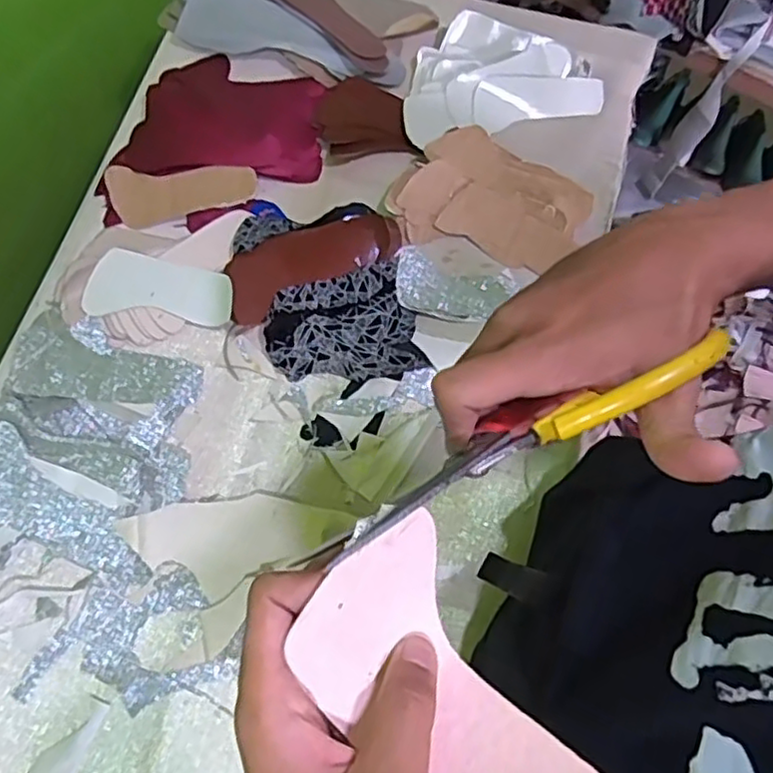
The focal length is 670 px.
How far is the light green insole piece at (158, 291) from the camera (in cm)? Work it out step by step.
Opposite edges: (87, 280), (233, 295)
True size ≈ 15.6 cm
Size in the image = √((233 − 87)² + (295 − 280)²) = 147 px
Depth = focal length × true size ÷ size in the image = 670 × 15.6 ÷ 147 = 71.1 cm
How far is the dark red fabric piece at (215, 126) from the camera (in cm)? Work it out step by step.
Opposite edges: (109, 161), (322, 170)
True size ≈ 25.5 cm
Size in the image = √((322 − 109)² + (170 − 161)²) = 213 px
Depth = focal length × true size ÷ size in the image = 670 × 25.5 ÷ 213 = 80.2 cm
